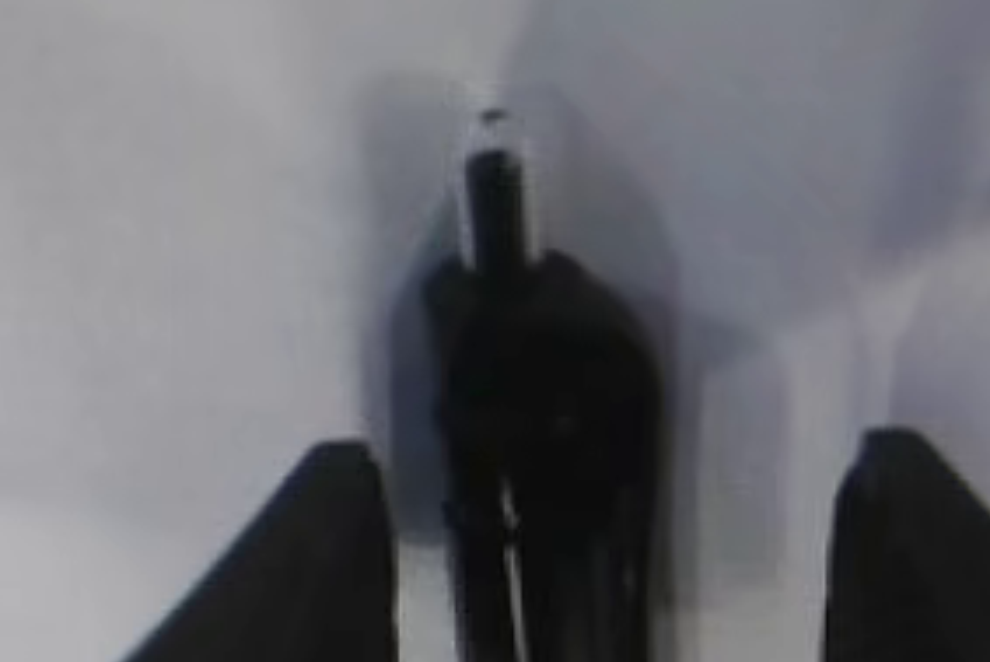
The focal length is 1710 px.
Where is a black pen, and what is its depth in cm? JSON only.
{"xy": [550, 387], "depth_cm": 11.5}
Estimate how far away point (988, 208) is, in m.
0.119
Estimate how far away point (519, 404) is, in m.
0.115
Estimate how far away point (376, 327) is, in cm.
12.4
